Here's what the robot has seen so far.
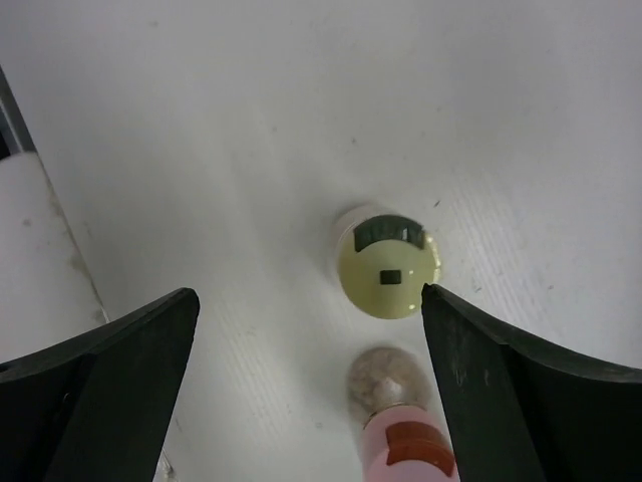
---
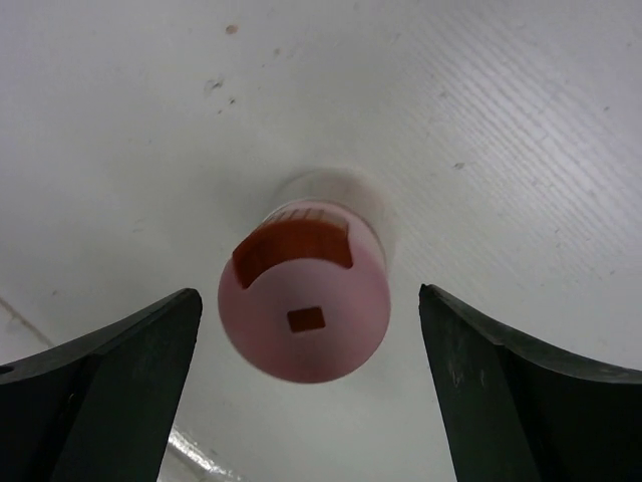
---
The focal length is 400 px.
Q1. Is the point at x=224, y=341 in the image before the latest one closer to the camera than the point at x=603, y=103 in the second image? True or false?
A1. false

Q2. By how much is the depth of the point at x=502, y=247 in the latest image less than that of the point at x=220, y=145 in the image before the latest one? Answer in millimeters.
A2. 76 mm

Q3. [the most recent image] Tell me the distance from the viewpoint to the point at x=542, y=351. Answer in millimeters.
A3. ~83 mm

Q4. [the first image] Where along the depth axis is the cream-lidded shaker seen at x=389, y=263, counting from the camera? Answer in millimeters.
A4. ~176 mm

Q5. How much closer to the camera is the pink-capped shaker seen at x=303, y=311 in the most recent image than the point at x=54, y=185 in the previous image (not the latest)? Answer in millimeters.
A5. 176 mm

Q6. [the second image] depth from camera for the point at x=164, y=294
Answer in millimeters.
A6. ~225 mm

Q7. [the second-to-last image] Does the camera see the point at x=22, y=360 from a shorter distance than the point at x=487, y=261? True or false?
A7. true

